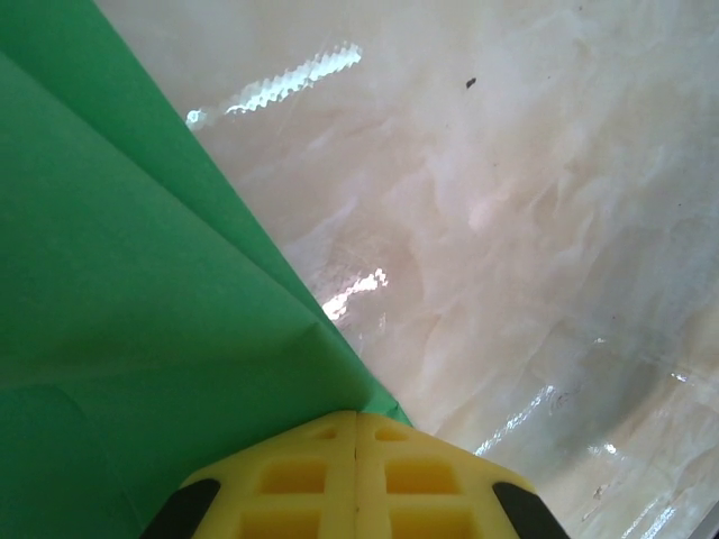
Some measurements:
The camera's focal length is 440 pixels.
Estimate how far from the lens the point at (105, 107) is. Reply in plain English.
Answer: The scene depth at the point at (105, 107) is 0.053 m.
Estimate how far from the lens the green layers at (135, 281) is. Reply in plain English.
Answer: The scene depth at the green layers at (135, 281) is 0.058 m.
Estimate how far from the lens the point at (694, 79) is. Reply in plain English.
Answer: The scene depth at the point at (694, 79) is 0.122 m.
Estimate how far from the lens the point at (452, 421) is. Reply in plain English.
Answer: The scene depth at the point at (452, 421) is 0.113 m.
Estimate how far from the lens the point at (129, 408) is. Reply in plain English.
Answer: The scene depth at the point at (129, 408) is 0.066 m.
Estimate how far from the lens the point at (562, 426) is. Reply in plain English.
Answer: The scene depth at the point at (562, 426) is 0.144 m.
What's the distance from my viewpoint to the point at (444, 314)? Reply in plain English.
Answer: From the viewpoint of this photo, the point at (444, 314) is 0.099 m away.
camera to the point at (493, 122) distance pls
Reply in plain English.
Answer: By my estimate, the point at (493, 122) is 0.089 m from the camera.
